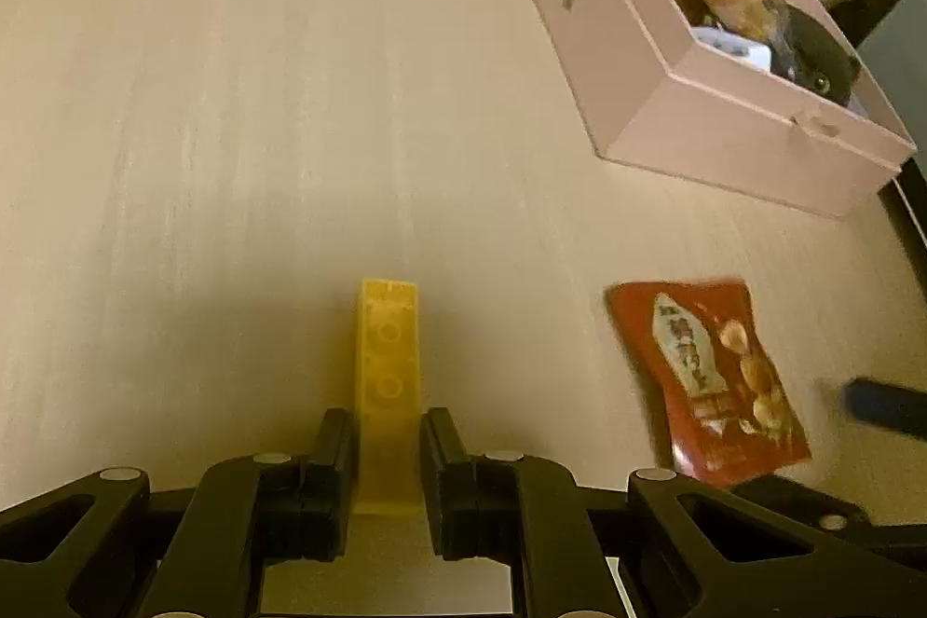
[request] With zero at the image's left edge, would a horizontal ruler reading at the long yellow toy brick at column 387, row 406 exceed one at the red packet at column 733, row 427?
[reply] no
[request] To help someone find the red packet at column 733, row 427, should I tell them to look left of the long yellow toy brick at column 387, row 406 in the image?
[reply] no
